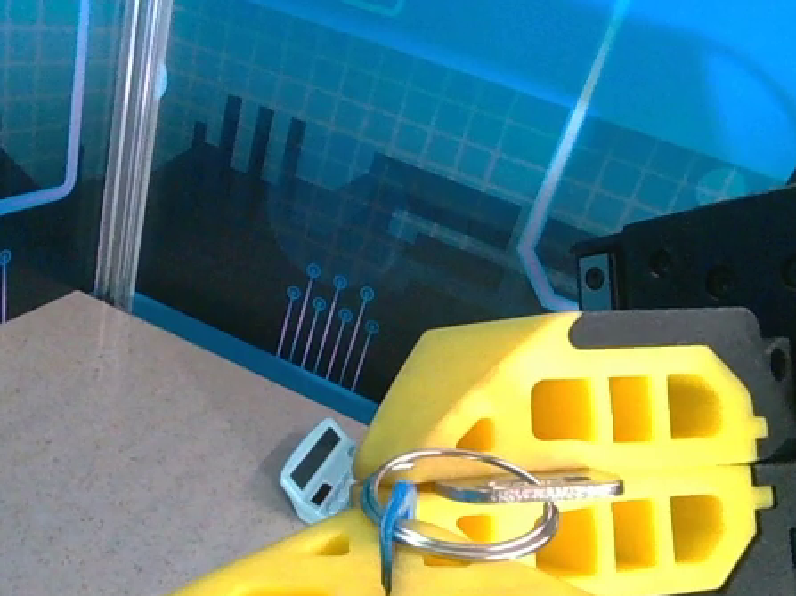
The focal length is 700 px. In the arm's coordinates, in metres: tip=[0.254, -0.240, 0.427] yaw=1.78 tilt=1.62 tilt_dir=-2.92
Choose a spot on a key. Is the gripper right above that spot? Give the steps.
Key: pixel (552, 486)
Spot straight below the gripper: below the picture
Error right in the picture ≈ 0.021 m
Error up in the picture ≈ 0.008 m
Picture right, in the arm's axes = (cos(yaw), sin(yaw)) = (cos(1.78), sin(1.78)) = (-0.208, 0.978)
Picture up, in the arm's axes = (-sin(yaw), cos(yaw)) = (-0.978, -0.208)
Move = error right · picture right + error up · picture up = 0.021 · (-0.208, 0.978) + 0.008 · (-0.978, -0.208) = (-0.012, 0.019) m
Goal = tip + move = (0.254, -0.240) + (-0.012, 0.019) = (0.242, -0.221) m
Length of the move = √((-0.012)² + 0.019²) = 0.022 m
Lined up (within 0.02 m)? 0.022 ≥ 0.02, so no
